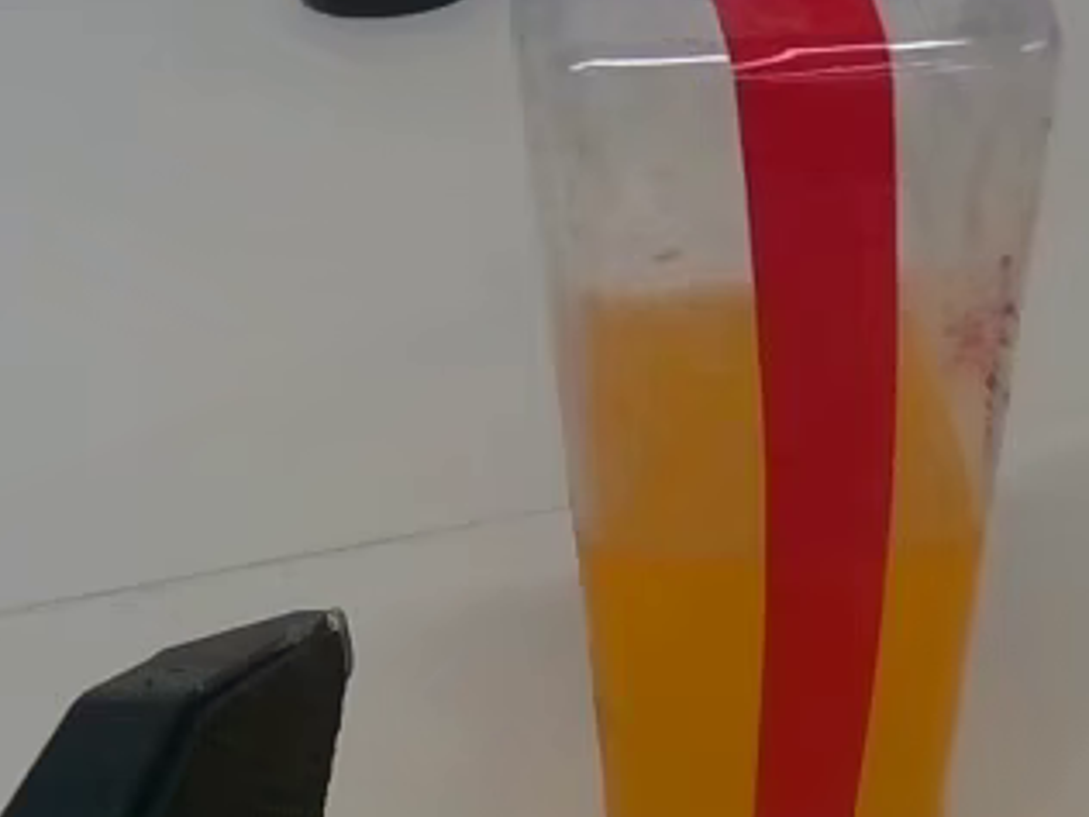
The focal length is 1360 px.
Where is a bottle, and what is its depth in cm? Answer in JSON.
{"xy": [784, 32], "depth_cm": 10.7}
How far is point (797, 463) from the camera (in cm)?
12.5
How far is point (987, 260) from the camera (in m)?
0.116
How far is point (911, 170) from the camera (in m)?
0.110
